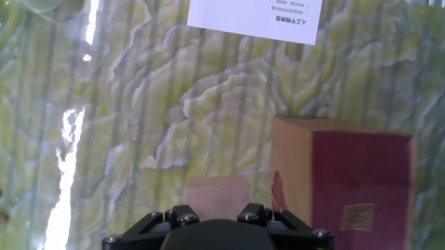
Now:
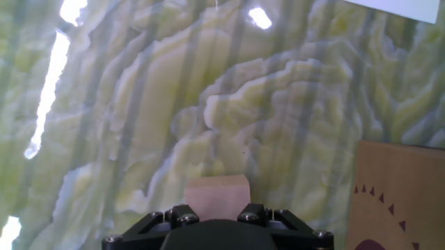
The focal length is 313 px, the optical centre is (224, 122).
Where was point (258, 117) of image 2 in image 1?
[214, 109]
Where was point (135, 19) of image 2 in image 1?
[139, 59]
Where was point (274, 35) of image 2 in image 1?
[220, 60]
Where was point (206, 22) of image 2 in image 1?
[180, 57]
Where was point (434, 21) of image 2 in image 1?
[314, 44]
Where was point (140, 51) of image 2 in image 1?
[143, 77]
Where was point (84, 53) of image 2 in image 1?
[112, 81]
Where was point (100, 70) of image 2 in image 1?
[122, 90]
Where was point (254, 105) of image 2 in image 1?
[211, 102]
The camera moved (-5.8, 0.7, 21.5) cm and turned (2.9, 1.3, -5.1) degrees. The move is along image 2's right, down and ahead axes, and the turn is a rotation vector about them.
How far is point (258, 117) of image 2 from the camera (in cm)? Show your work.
Same point in image 1: (214, 109)
Lens distortion: small
Without the rotation = (214, 109) rotated by (-2.9, -1.3, 5.1) degrees = (207, 124)
Disparity in x = 207 - 258 = -51 px
Pixels from centre = 207 - 224 = -17 px
Depth = (focal length * move right - pixels from centre * move ahead) / disparity = (313 * (-5.8) - (-17) * 21.5) / (-51) = (-1815.4 - (-365.5)) / (-51) = -1449.9 / (-51) = 28.4 cm
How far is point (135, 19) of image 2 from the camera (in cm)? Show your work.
Same point in image 1: (139, 59)
Lens distortion: small
Without the rotation = (139, 59) rotated by (-2.9, -1.3, 5.1) degrees = (137, 67)
Disparity in y = 67 - 19 = 48 px
Pixels from centre = 67 - 122 = -55 px
Depth = (focal length * move down - pixels from centre * move ahead) / disparity = (313 * 0.7 - (-55) * 21.5) / 48 = (219.1 - (-1182.5)) / 48 = 1401.6 / 48 = 29.2 cm
